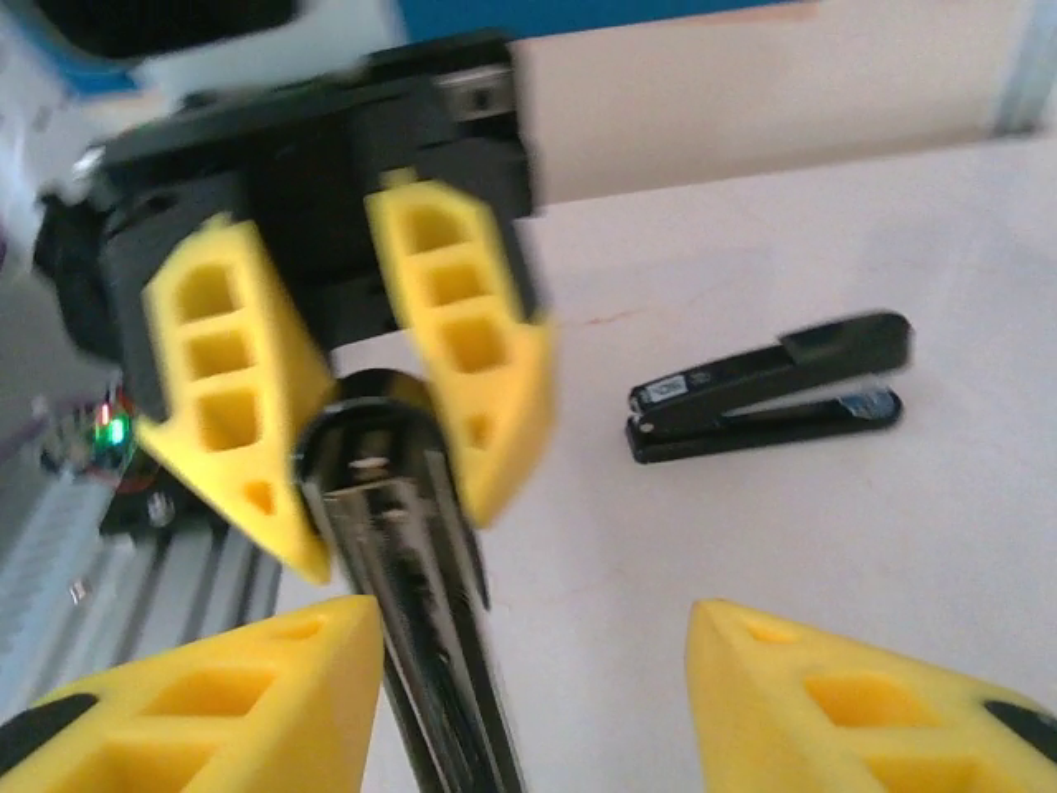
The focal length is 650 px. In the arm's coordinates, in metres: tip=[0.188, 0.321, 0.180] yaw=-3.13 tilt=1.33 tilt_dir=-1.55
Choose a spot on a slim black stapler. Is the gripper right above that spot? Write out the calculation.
Slim black stapler: at (750, 400)
Where the gripper would land: below the image
Gap right in the image ≈ 0.105 m
Gap up in the image ≈ 0.204 m
Image right, in the arm's axes = (cos(yaw), sin(yaw)) = (cos(-3.13), sin(-3.13)) = (-1.000, -0.012)
Image up, in the arm's axes = (-sin(yaw), cos(yaw)) = (0.012, -1.000)
Move = gap right × image right + gap up × image up = 0.105 × (-1.000, -0.012) + 0.204 × (0.012, -1.000) = (-0.103, -0.205) m
Goal = tip + move = (0.188, 0.321) + (-0.103, -0.205) = (0.085, 0.116) m
Length of the move = √((-0.103)² + (-0.205)²) = 0.229 m
Lined up (within 0.02 m)? 0.229 ≥ 0.02, so no
